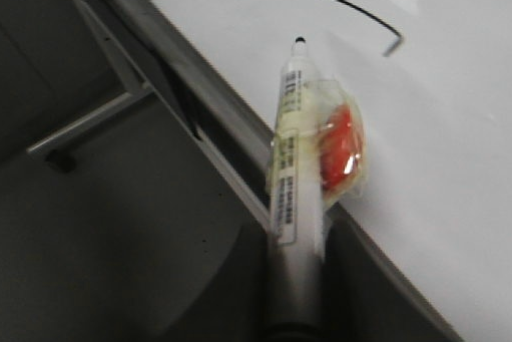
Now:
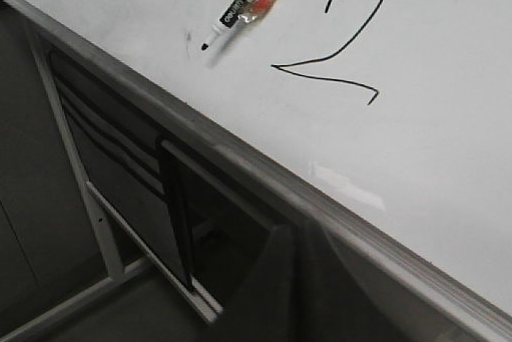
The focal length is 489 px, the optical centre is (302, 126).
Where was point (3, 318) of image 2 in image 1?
[29, 128]
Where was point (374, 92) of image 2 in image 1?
[395, 37]
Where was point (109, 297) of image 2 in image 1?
[131, 109]
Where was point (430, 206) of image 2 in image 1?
[455, 243]
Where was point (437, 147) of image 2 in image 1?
[482, 158]
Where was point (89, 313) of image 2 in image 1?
[113, 124]
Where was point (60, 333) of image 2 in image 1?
[87, 141]
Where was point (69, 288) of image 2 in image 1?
[89, 101]
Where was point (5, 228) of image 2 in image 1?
[7, 46]
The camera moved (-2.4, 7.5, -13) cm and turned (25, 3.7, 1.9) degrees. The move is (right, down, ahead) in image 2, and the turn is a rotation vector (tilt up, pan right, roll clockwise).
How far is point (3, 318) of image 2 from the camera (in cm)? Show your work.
Same point in image 1: (29, 128)
Lens distortion: small
Without the rotation = (29, 128) rotated by (-25, -3.7, -1.9) degrees = (-45, 374)
Disparity in y = 374 - 318 = 56 px
Pixels from centre = 374 - 126 = 248 px
Depth = (focal length × move down - pixels from centre × move ahead) / disparity = (489 × 7.5 - 248 × (-13)) / 56 = (3667.5 - (-3224)) / 56 = 6891.5 / 56 = 123.1 cm
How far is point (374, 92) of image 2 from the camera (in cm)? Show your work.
Same point in image 1: (395, 37)
Lens distortion: small
Without the rotation = (395, 37) rotated by (-25, -3.7, -1.9) degrees = (364, 251)
Disparity in y = 251 - 92 = 159 px
Pixels from centre = 251 - 126 = 125 px
Depth = (focal length × move down - pixels from centre × move ahead) / disparity = (489 × 7.5 - 125 × (-13)) / 159 = (3667.5 - (-1625)) / 159 = 5292.5 / 159 = 33.3 cm
